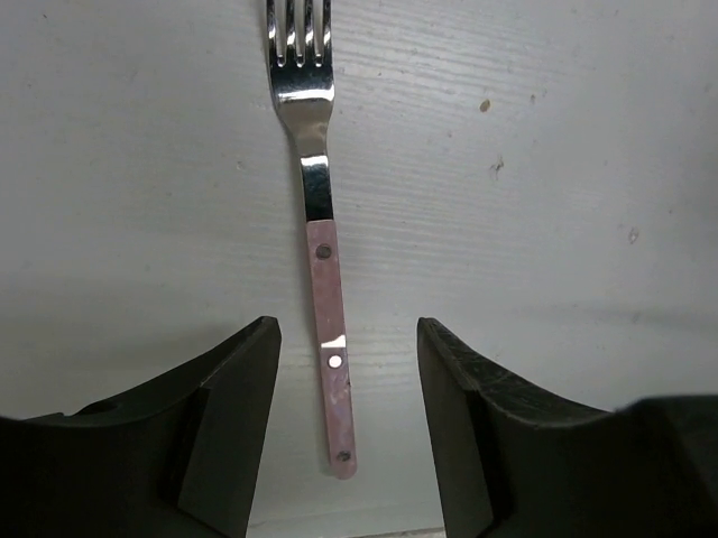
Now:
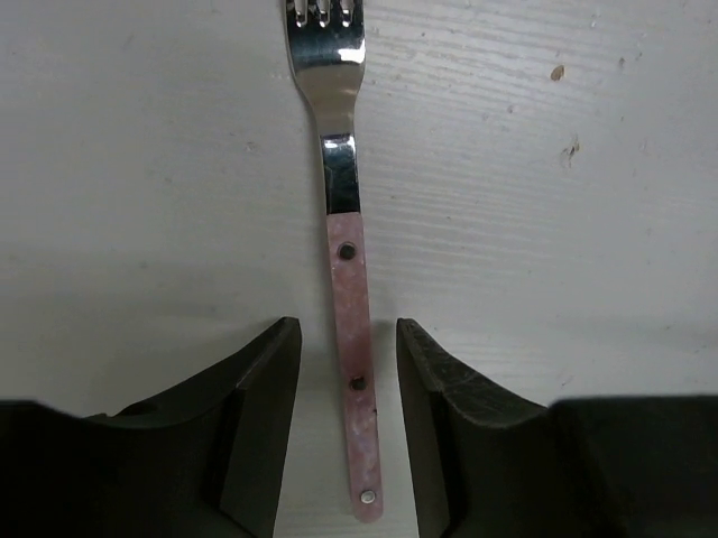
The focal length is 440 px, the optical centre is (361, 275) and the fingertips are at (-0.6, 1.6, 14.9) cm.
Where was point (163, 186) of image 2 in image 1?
[162, 199]
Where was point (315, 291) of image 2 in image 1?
[295, 285]
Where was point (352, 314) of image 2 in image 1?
[328, 303]
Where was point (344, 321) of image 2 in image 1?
[322, 309]
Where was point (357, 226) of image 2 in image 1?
[331, 231]
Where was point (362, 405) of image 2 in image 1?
[338, 378]
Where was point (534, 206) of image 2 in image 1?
[470, 211]
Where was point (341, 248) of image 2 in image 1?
[319, 249]
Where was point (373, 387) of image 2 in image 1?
[347, 363]
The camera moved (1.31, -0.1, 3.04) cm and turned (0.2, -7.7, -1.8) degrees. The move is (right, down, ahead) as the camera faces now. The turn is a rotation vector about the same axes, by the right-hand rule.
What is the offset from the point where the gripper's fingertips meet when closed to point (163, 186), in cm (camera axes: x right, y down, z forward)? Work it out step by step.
Same point in image 1: (162, 199)
Lens distortion: small
Corrected for the turn = (162, 199) rotated by (-0.2, 7.7, 1.8) degrees = (232, 199)
Disparity in x = 232 - 163 = 69 px
Pixels from centre = 232 - 361 = -129 px
Depth = (focal length * move right - pixels from centre * move ahead) / disparity = (440 * 1.31 - (-129) * 3.04) / 69 = (576.4 - (-392.16)) / 69 = 968.56 / 69 = 14.0 cm
Right of the camera = (x - centre x) * depth / focal length = (163 - 361) * 14.0 / 440 = -6.3 cm
Down from the camera = (y - centre y) * depth / focal length = (186 - 275) * 14.0 / 440 = -2.8 cm
From the fingertips = (right, down, depth) - fingertips = (-6.3, -2.8, 14.0) - (-0.6, 1.6, 14.9) = (-5.7, -4.4, -0.9) cm
If I closed now, would that point be between the fingertips? no
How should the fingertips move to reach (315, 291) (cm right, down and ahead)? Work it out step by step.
Same point in image 1: (295, 285)
Lens distortion: small
Corrected for the turn = (295, 285) rotated by (-0.2, 7.7, 1.8) degrees = (354, 285)
Disparity in x = 354 - 315 = 39 px
Pixels from centre = 354 - 361 = -7 px
Depth = (focal length * move right - pixels from centre * move ahead) / disparity = (440 * 1.31 - (-7) * 3.04) / 39 = (576.4 - (-21.28)) / 39 = 597.68 / 39 = 15.3 cm
Right of the camera = (x - centre x) * depth / focal length = (315 - 361) * 15.3 / 440 = -1.6 cm
Down from the camera = (y - centre y) * depth / focal length = (291 - 275) * 15.3 / 440 = 0.6 cm
From the fingertips = (right, down, depth) - fingertips = (-1.6, 0.6, 15.3) - (-0.6, 1.6, 14.9) = (-1.0, -1.0, 0.4) cm
If I closed now, would that point be between the fingertips? maybe
